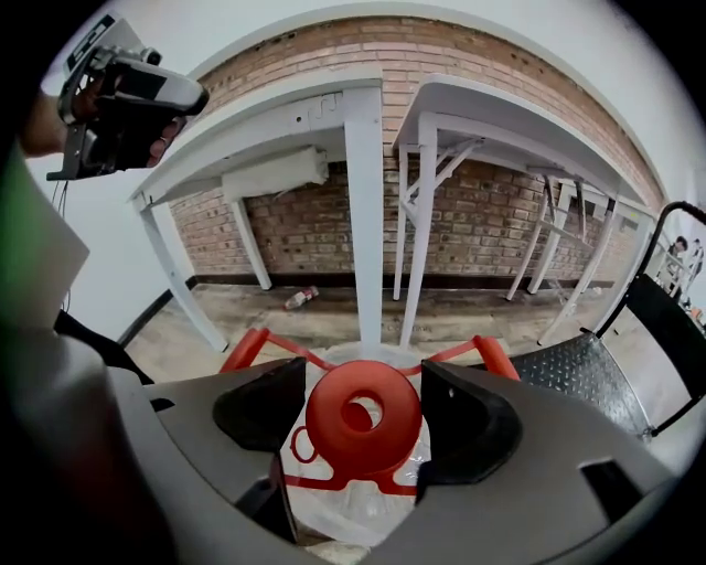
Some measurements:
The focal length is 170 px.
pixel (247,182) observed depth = 34.0cm.
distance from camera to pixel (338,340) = 71.2cm.
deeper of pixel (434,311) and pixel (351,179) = Pixel (434,311).
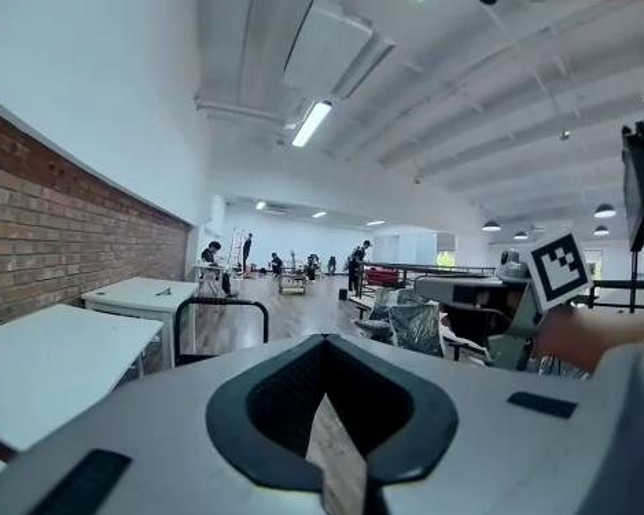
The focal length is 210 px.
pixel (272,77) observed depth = 199.2cm.
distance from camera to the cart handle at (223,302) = 107.1cm.
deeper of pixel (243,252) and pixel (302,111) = Pixel (243,252).
